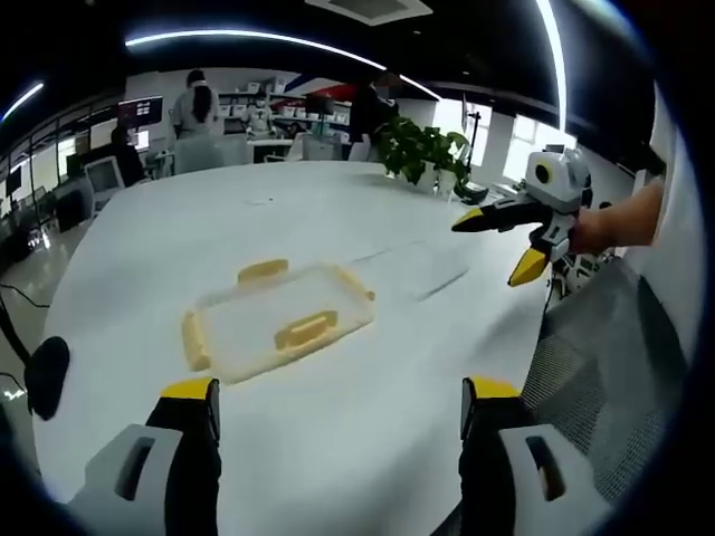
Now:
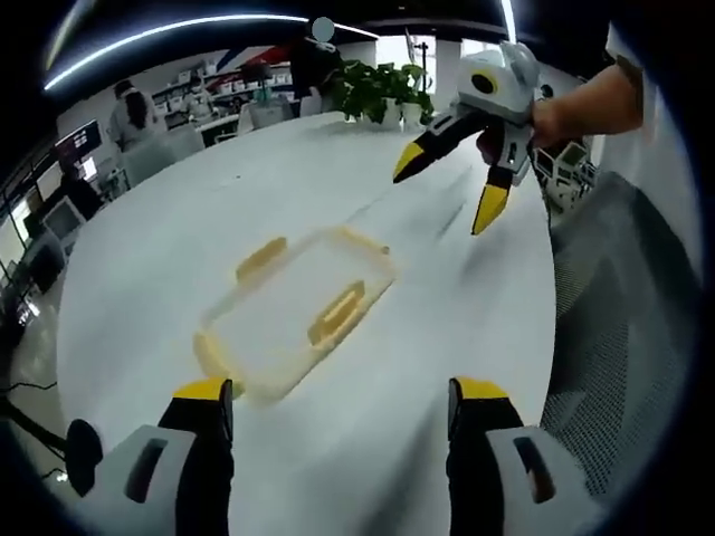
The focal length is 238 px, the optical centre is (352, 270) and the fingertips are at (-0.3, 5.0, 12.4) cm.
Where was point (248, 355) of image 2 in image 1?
[223, 342]
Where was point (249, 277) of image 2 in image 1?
[248, 283]
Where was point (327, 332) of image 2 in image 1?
[293, 343]
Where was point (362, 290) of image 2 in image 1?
[334, 320]
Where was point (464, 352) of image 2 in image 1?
[422, 394]
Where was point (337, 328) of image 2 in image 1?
[303, 344]
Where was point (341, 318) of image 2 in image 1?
[308, 336]
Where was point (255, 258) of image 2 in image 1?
[257, 268]
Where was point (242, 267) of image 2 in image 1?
[245, 272]
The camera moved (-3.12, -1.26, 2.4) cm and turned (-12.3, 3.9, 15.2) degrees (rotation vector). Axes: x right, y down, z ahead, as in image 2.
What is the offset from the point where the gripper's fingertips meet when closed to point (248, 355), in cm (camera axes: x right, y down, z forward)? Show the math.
Same point in image 1: (223, 342)
Lens distortion: too large to triangulate
Estimated depth: about 16.7 cm
Right of the camera: about -8.3 cm
Down from the camera: about 6.8 cm
Offset = (right, down, depth) - fingertips = (-8.3, 6.8, 16.7) - (-0.3, 5.0, 12.4) = (-8.0, 1.8, 4.3) cm
Between the fingers? no
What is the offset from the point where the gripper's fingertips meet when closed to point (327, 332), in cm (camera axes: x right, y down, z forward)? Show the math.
Same point in image 1: (293, 343)
Lens distortion: too large to triangulate
Estimated depth: about 16.4 cm
Right of the camera = (x - centre x) * depth / focal length = (327 - 352) * 16.4 / 238 = -1.7 cm
Down from the camera = (y - centre y) * depth / focal length = (332 - 270) * 16.4 / 238 = 4.3 cm
Offset = (right, down, depth) - fingertips = (-1.7, 4.3, 16.4) - (-0.3, 5.0, 12.4) = (-1.4, -0.7, 4.0) cm
Between the fingers? no
